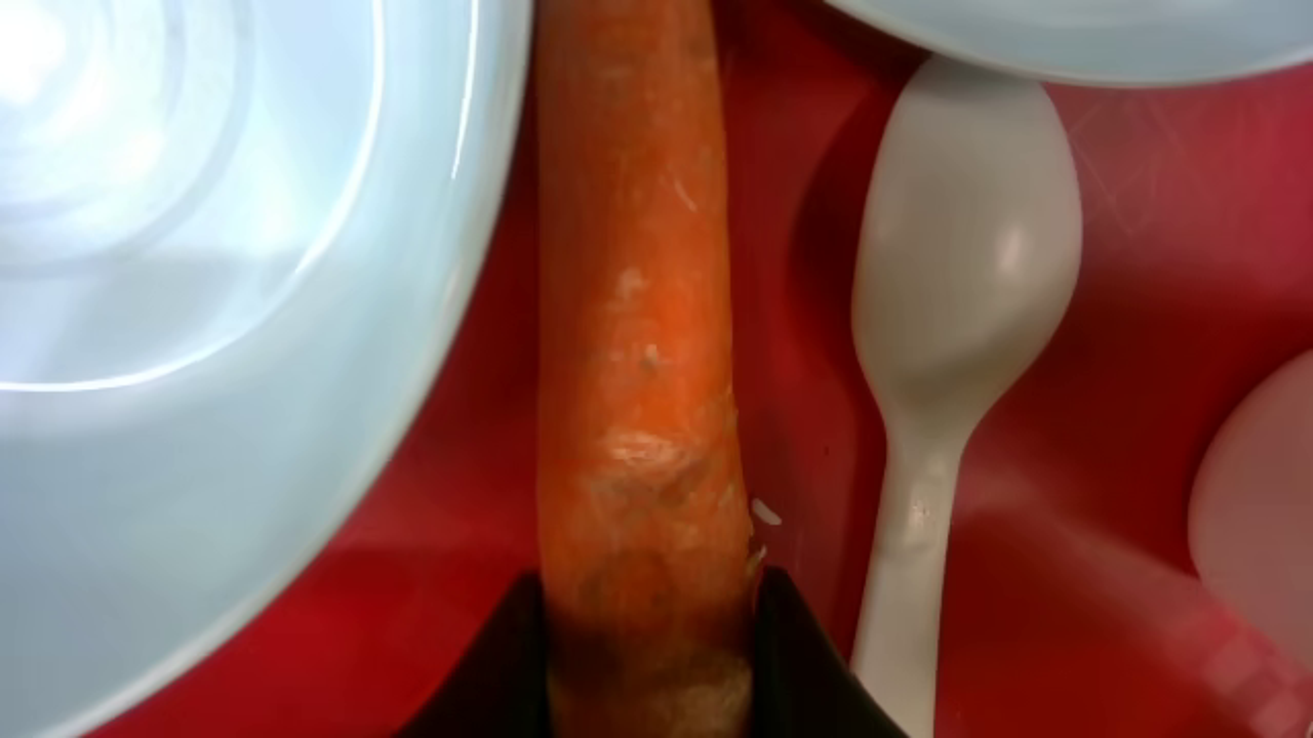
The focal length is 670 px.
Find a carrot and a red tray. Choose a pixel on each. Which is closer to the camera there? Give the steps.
Carrot: at (630, 308), depth: about 7.0 cm
Red tray: at (807, 308), depth: about 9.6 cm
Compare the depths: 7.0 < 9.6
Closer: carrot
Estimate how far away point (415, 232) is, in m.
0.079
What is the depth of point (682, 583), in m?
0.074
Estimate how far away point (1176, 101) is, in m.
0.098
